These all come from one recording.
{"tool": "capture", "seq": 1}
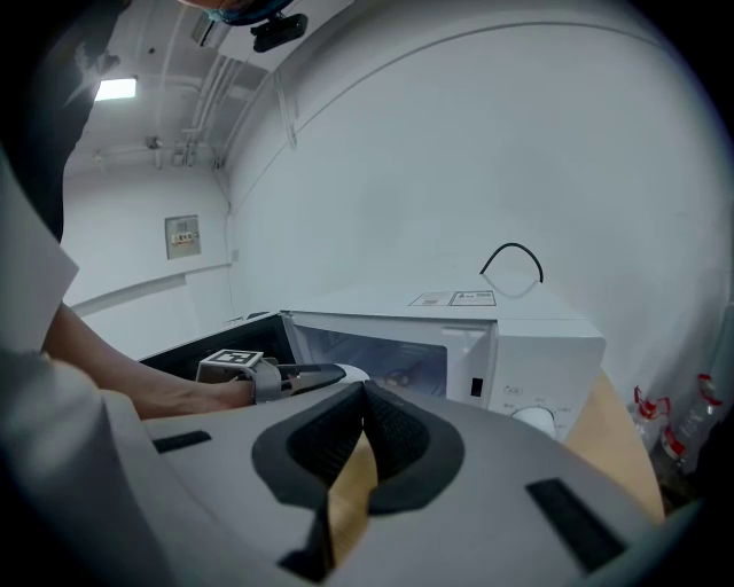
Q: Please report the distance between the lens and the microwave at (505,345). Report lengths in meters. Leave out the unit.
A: 0.092
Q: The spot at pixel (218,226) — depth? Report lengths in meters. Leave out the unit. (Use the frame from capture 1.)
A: 1.773
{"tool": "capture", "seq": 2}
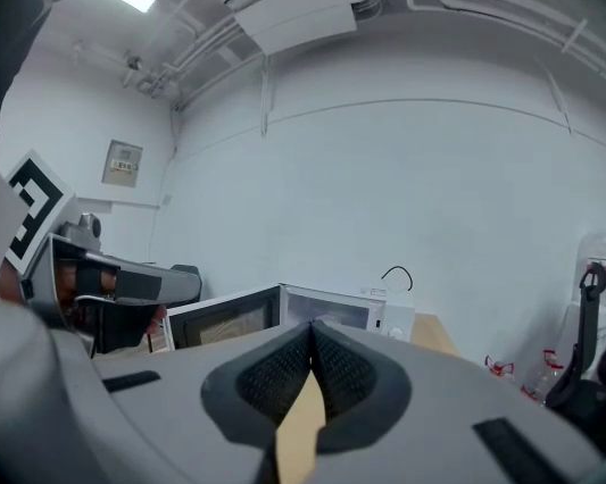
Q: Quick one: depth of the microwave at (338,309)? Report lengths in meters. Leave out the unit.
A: 0.511
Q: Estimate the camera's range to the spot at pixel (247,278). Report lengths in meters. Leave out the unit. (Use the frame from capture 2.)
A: 1.326
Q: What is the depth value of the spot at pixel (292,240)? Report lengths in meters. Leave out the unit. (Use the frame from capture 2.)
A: 1.144
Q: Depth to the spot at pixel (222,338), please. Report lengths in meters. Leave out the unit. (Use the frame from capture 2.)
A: 0.379
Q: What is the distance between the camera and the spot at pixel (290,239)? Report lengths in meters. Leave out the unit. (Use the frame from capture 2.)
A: 1.151
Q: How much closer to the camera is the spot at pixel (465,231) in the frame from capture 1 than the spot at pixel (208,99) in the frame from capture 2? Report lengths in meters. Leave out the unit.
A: 1.099
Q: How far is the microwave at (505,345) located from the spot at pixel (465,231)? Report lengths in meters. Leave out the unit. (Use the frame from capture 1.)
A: 0.588
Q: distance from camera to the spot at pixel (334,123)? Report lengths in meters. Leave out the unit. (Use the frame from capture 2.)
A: 1.003
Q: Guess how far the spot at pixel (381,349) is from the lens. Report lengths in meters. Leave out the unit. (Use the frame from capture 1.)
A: 0.489
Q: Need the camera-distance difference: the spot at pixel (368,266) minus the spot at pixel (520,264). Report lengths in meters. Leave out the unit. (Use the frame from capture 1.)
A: 0.355
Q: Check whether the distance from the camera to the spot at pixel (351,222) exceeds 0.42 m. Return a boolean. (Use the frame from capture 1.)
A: True
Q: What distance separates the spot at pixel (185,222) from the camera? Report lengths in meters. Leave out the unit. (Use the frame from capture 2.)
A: 1.710
